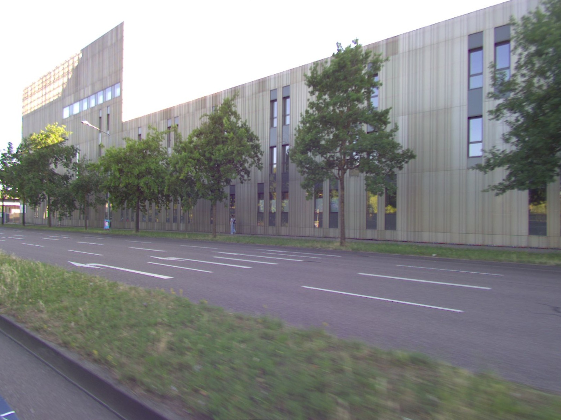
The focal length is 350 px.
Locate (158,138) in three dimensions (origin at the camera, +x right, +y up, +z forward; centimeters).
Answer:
(-1116, 641, 3127)

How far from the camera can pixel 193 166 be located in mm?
22194

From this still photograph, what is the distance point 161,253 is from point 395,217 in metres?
15.8

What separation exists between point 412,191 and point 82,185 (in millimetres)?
31526

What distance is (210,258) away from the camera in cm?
1275

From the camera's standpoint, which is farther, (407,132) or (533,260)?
(407,132)

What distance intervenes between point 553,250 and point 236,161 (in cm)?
1961

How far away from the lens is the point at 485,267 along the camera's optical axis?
12206 mm

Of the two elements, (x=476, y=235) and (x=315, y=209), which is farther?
(x=315, y=209)

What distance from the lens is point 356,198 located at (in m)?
25.3

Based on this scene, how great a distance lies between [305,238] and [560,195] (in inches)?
538

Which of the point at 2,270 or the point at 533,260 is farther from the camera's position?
the point at 533,260

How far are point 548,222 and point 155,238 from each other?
24.1 metres

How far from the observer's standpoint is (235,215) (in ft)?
106

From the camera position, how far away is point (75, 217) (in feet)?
171

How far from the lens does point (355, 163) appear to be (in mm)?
21038

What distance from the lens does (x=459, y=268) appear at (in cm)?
1170

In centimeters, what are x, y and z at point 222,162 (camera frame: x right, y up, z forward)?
(-375, 300, 2238)

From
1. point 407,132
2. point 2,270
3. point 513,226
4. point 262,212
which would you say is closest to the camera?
point 2,270

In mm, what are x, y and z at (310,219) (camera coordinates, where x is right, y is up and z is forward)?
(2323, -726, 27500)

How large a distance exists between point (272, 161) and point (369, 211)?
9.69 meters

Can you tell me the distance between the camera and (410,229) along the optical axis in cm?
2313

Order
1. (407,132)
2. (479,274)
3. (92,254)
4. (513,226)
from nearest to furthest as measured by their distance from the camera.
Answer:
(479,274) < (92,254) < (513,226) < (407,132)
